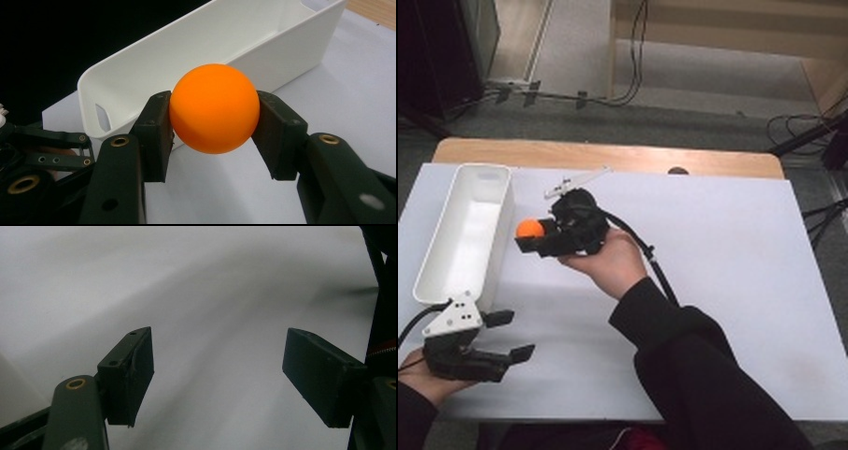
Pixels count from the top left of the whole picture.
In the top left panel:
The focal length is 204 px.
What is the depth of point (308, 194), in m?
0.070
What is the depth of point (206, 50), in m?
0.276
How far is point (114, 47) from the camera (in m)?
0.967
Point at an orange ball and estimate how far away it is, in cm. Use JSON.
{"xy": [214, 108], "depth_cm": 8.5}
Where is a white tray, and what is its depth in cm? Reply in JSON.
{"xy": [140, 81], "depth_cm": 26.5}
